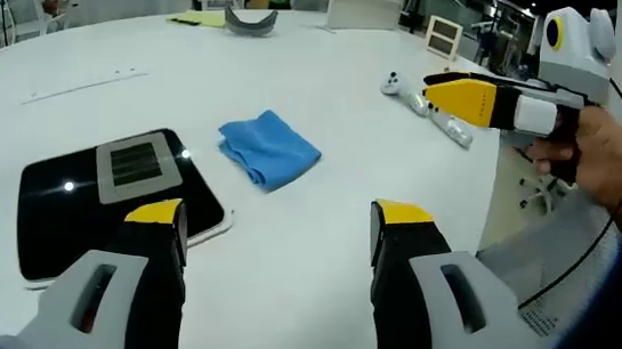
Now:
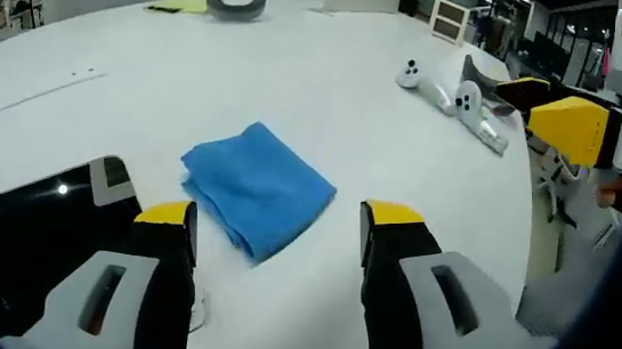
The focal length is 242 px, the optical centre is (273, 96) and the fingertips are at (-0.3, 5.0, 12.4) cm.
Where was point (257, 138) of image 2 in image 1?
[269, 120]
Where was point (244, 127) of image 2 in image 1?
[260, 112]
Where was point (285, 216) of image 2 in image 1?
[288, 165]
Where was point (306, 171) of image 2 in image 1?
[302, 141]
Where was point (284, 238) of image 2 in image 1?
[287, 178]
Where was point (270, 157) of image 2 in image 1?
[278, 132]
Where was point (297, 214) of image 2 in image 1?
[295, 165]
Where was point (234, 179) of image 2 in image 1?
[254, 143]
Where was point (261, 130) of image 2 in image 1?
[272, 115]
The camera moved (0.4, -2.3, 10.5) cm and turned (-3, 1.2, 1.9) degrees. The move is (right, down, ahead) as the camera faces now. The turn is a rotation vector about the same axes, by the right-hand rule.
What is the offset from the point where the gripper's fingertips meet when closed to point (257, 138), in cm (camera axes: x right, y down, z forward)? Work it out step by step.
Match in image 1: (269, 120)
Lens distortion: small
With the camera's turn undone = (269, 120) rotated by (3, -1.2, -1.9) degrees = (265, 107)
Parallax in y = 107 - 138 = -31 px
Pixels from centre = 107 - 96 = 11 px
Depth = (focal length · move down - pixels from centre · move ahead) / parallax = (242 · (-2.3) - 11 · 10.5) / (-31) = (-556.6 - 115.5) / (-31) = -672.1 / (-31) = 21.7 cm
Right of the camera = (x - centre x) · depth / focal length = (257 - 273) · 21.7 / 242 = -1.4 cm
Down from the camera = (y - centre y) · depth / focal length = (138 - 96) · 21.7 / 242 = 3.8 cm
Offset = (right, down, depth) - fingertips = (-1.4, 3.8, 21.7) - (-0.3, 5.0, 12.4) = (-1.1, -1.2, 9.3) cm
Is that point where the fingertips would close? no
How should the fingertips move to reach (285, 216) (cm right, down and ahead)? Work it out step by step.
Match in image 1: (288, 165)
Lens distortion: too large to triangulate
Depth by eye ≈ 15.6 cm
Right of the camera ≈ 0.9 cm
Down from the camera ≈ 8.4 cm
Offset = (right, down, depth) - fingertips = (0.9, 8.4, 15.6) - (-0.3, 5.0, 12.4) = (1.2, 3.4, 3.2) cm
Is that point where the fingertips would close? no
